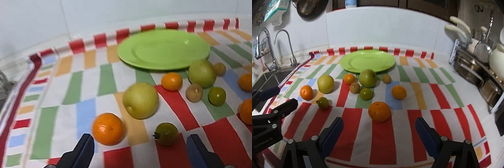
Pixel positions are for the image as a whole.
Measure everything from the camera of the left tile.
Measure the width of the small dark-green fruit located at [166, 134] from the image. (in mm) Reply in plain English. For the small dark-green fruit located at [166, 134], the width is 30 mm.
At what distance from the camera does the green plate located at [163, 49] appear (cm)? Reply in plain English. From where the picture was taken, the green plate located at [163, 49] is about 38.8 cm away.
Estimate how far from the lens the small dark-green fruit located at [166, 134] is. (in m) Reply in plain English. The camera sees the small dark-green fruit located at [166, 134] at a depth of 0.186 m.
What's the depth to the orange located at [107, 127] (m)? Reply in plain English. The estimated depth of the orange located at [107, 127] from the camera is 0.188 m.
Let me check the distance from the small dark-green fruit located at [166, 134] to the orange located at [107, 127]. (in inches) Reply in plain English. The 3D distance between the small dark-green fruit located at [166, 134] and the orange located at [107, 127] comes to 2.7 in.
